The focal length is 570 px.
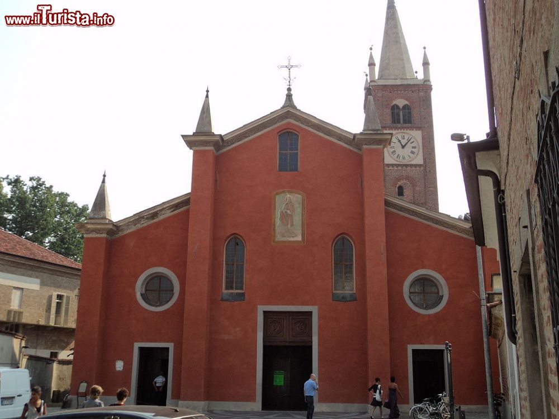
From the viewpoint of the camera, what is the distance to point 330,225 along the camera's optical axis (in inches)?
843

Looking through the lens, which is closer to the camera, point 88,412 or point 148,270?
point 88,412

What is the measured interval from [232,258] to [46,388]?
1014cm

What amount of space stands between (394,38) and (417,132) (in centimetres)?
1063

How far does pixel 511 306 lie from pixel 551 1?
18.2 ft

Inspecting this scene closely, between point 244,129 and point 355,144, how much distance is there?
14.4 ft

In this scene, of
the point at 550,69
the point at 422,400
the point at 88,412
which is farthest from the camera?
the point at 422,400

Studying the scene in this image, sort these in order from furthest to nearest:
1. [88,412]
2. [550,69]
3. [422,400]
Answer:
1. [422,400]
2. [88,412]
3. [550,69]

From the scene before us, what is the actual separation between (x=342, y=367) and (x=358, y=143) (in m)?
8.38

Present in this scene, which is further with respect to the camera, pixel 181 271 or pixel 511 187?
pixel 181 271

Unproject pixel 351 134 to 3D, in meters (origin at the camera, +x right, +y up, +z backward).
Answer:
(2.82, 2.92, -22.22)

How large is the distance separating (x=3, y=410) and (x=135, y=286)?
7.91m

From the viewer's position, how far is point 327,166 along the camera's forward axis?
72.8ft

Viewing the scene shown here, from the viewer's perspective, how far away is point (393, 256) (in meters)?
21.1

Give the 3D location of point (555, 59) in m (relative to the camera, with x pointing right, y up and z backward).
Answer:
(1.41, 0.77, -2.91)

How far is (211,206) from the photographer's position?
70.4ft

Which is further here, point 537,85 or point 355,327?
point 355,327

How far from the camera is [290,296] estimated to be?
20.8 metres

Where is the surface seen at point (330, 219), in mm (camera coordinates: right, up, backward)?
(1925, -368, -21500)

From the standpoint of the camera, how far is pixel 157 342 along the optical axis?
20688 mm

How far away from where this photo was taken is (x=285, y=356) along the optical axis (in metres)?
20.7

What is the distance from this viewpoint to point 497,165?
27.4 feet

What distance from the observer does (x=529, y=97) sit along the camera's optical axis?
4145mm
